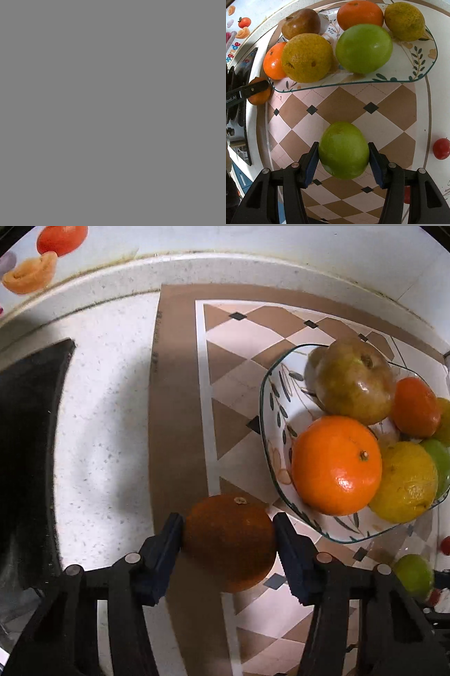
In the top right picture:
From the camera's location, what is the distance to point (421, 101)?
10.6 centimetres

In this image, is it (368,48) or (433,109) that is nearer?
(368,48)

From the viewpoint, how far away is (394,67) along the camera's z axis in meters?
0.108

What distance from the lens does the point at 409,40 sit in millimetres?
90

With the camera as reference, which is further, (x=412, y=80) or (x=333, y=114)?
(x=333, y=114)

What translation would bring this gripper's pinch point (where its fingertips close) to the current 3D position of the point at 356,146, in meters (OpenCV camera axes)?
(0.008, -0.013, -0.040)

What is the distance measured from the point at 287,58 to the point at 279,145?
0.159 m

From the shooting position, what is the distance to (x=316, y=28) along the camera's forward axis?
0.125m

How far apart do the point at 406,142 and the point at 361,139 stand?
0.228ft

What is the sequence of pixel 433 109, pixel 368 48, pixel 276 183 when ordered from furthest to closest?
pixel 433 109
pixel 368 48
pixel 276 183

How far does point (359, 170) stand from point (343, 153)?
2.4 cm

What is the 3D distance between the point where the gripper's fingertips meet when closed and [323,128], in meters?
0.039

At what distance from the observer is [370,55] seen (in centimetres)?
8.2

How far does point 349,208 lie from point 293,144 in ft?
0.499

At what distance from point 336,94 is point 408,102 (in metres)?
0.096

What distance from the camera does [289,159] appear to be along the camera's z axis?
16.8 centimetres

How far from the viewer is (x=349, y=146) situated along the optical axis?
0.085m

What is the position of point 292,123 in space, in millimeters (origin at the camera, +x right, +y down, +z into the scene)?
(-75, 19, 166)

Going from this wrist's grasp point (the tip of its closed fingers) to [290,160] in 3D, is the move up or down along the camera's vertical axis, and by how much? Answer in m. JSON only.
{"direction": "down", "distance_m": 0.044}

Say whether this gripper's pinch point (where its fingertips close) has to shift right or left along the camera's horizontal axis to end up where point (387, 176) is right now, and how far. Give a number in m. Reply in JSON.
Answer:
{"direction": "right", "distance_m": 0.027}

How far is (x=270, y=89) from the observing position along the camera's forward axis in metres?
0.174

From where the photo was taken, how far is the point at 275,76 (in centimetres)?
13.3

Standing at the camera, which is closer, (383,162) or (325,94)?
(383,162)

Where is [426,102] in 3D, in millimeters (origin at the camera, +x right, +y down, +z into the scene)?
(116, -14, 104)

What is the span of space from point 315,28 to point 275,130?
192 mm

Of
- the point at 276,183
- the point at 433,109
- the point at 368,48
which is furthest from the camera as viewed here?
the point at 433,109

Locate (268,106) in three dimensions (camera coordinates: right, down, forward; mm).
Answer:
(-148, -14, 191)
